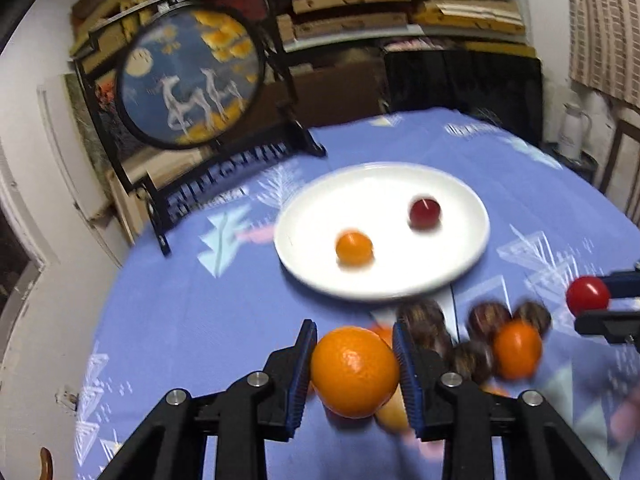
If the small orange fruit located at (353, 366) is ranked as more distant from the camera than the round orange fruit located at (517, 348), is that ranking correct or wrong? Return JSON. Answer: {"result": "wrong"}
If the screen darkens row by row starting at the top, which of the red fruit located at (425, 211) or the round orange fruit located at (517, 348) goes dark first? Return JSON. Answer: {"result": "the red fruit"}
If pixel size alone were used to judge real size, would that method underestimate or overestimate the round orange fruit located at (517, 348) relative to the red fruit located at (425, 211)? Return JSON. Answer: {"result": "overestimate"}
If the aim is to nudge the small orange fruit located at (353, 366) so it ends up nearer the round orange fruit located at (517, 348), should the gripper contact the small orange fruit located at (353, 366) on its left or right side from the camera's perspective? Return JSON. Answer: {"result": "left"}
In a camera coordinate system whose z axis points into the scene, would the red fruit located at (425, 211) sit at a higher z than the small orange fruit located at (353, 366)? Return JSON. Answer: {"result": "yes"}
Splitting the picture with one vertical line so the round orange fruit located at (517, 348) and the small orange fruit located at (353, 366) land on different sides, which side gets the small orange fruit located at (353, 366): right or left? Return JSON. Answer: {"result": "left"}
